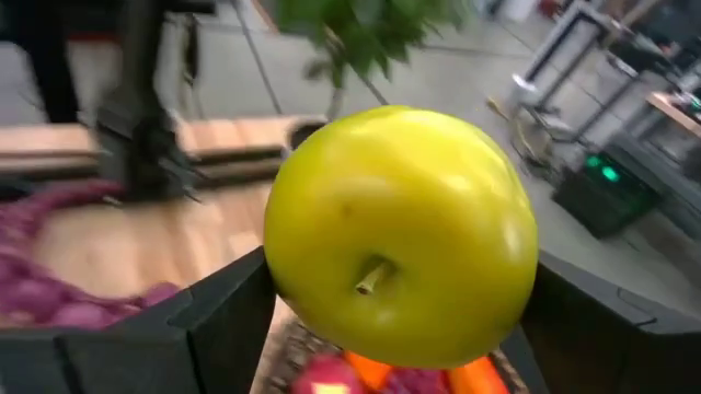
**For this image, determine the depth of the spot at 482,275. Answer in millimetres.**
About 77 millimeters

**Distance from camera: which is greater, the spot at 348,108 or the spot at 377,293?**
The spot at 348,108

**Tell me the distance from the viewpoint to the spot at 515,277. Answer in millimetres.**
About 79 millimeters

